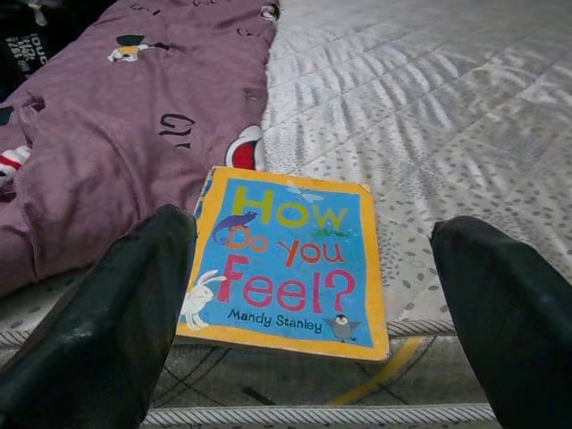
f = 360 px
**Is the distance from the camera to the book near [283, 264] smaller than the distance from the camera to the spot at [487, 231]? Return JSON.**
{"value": false}

